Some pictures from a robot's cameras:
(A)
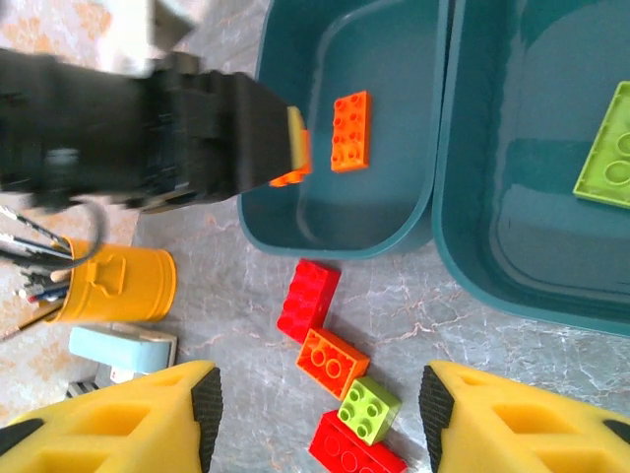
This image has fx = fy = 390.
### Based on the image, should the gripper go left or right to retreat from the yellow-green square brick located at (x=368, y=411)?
left

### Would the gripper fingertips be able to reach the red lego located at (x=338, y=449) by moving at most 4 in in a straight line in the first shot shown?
no

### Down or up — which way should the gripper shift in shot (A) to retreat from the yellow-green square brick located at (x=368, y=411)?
up

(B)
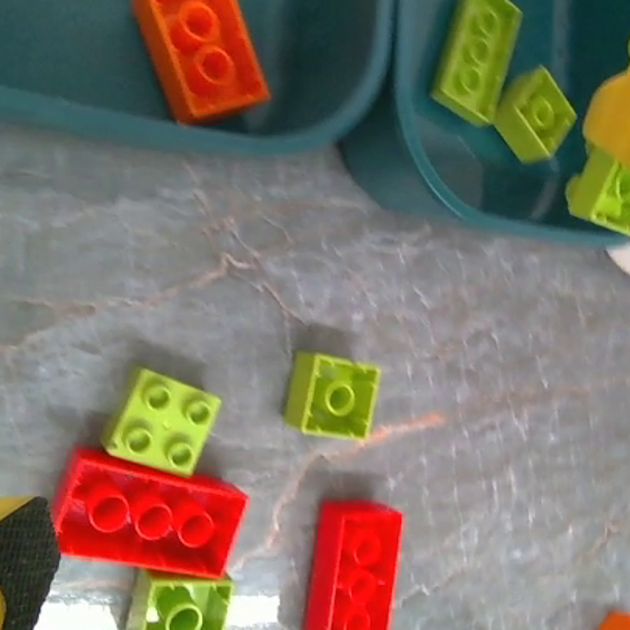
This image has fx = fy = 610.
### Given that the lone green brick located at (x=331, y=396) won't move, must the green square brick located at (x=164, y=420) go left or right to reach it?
right

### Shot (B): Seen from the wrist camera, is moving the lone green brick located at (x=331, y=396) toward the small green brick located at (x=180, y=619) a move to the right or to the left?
left

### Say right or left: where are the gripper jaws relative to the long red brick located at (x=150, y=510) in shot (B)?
right

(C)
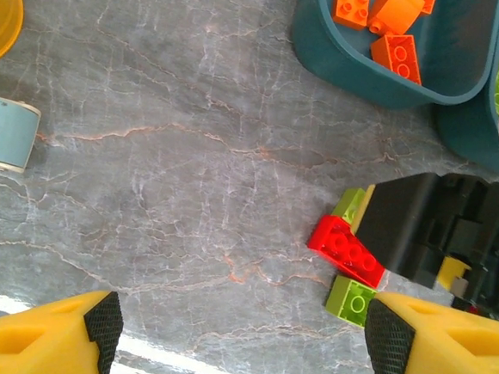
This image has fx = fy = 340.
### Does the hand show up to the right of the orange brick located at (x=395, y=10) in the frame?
no

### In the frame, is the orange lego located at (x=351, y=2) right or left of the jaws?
right

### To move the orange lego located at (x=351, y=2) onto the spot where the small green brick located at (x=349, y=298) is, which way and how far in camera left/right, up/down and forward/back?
0.4 in to the left; 9.9 in down; 1.1 in back

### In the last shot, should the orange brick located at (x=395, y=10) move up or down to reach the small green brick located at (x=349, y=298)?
down

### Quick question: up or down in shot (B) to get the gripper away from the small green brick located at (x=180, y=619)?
up

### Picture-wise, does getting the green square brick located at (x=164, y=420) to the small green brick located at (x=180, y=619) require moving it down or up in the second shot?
down

